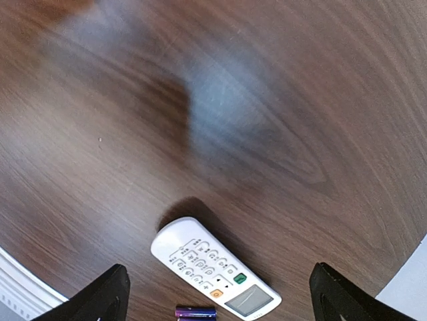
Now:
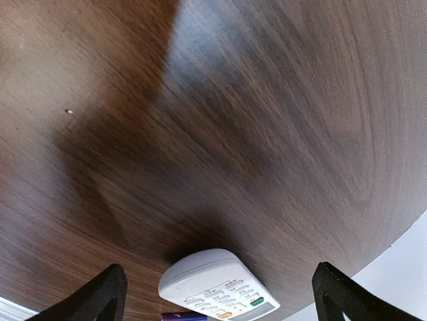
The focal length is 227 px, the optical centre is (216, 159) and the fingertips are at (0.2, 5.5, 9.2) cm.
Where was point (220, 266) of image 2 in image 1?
[184, 224]
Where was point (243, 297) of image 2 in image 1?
[219, 267]
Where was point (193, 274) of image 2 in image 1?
[166, 231]
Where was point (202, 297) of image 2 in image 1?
[181, 257]
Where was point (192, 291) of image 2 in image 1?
[171, 248]
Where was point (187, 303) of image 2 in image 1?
[172, 264]
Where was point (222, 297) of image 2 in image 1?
[197, 259]
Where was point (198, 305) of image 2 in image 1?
[182, 268]
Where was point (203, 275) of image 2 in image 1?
[174, 233]
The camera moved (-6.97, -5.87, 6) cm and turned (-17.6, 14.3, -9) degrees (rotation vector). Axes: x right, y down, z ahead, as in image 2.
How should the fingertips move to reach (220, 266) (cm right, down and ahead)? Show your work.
In image 1: (184, 224)
Lens distortion: noticeable, but triangulation still works here
With the camera's turn undone = (184, 224) rotated by (17.6, -14.3, 9) degrees = (120, 144)
Parallax in y = 144 - 266 = -122 px
Pixels from centre = 144 - 159 = -15 px
Depth = (focal length * move down - pixels from centre * move ahead) / parallax = (227 * (-5.87) - (-15) * 6) / (-122) = (-1332.49 - (-90)) / (-122) = -1242.49 / (-122) = 10.2 cm
Right of the camera ≈ 0.2 cm
Down from the camera ≈ 5.2 cm
Offset = (right, down, depth) - fingertips = (0.2, 5.2, 10.2) - (0.2, 5.5, 9.2) = (0.0, -0.3, 1.0) cm
Between the fingers? maybe
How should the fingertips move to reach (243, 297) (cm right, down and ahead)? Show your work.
In image 1: (219, 267)
Lens distortion: too large to triangulate
Depth ≈ 12.3 cm
Right of the camera ≈ 1.7 cm
Down from the camera ≈ 8.6 cm
Offset = (right, down, depth) - fingertips = (1.7, 8.6, 12.3) - (0.2, 5.5, 9.2) = (1.5, 3.1, 3.1) cm
Between the fingers? no
